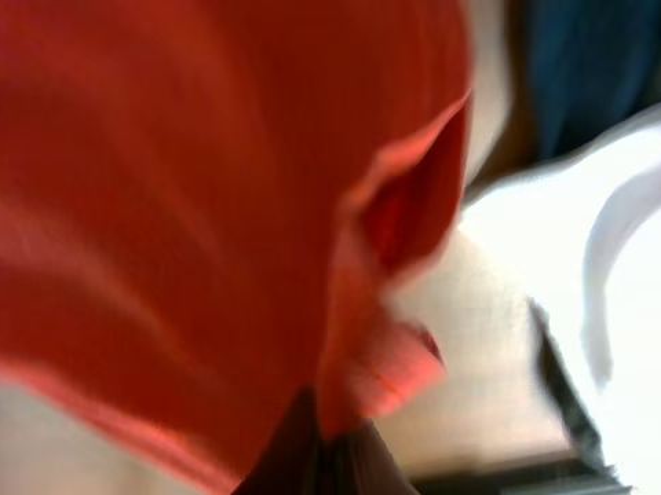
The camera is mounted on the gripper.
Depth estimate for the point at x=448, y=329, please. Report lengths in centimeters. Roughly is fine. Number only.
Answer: 26
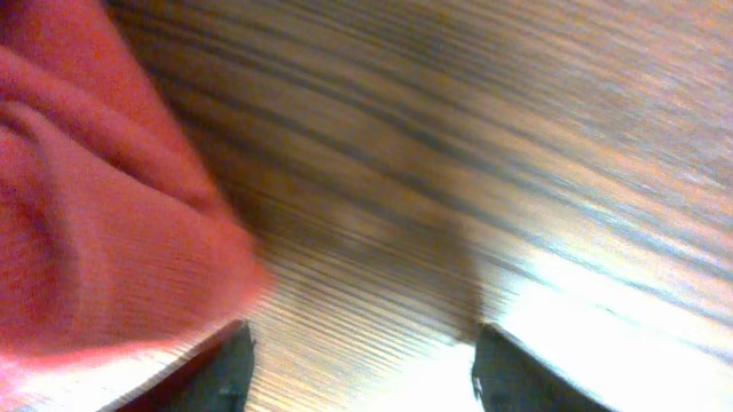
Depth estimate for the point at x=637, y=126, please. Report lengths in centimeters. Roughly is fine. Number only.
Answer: 9
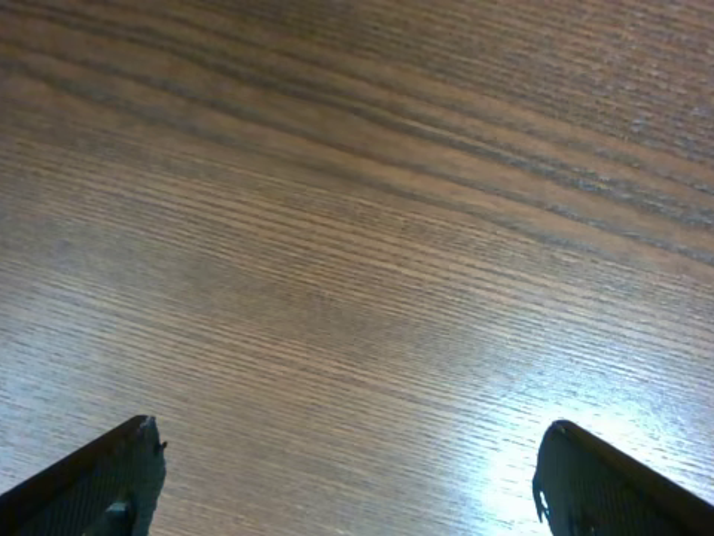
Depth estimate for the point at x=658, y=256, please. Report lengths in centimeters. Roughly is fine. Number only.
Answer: 16
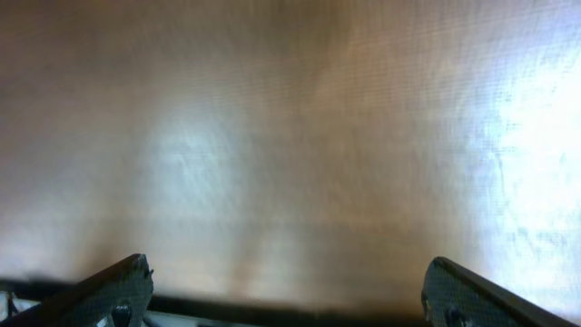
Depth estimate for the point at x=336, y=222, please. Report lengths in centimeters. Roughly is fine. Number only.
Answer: 20
